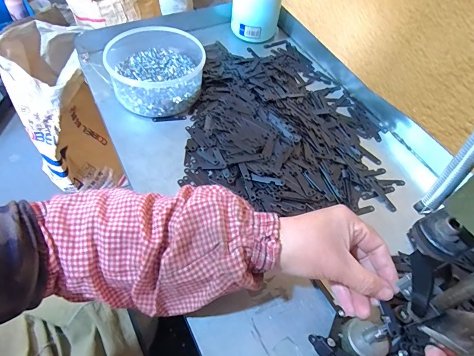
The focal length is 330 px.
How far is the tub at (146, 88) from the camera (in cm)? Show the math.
Edge pixels: (102, 63), (205, 63)
Real size ≈ 16.3 cm
Size in the image = 205 − 102 = 103 px
Distance from the camera = focal length × real size / size in the image = 330 × 16.3 / 103 = 52.2 cm
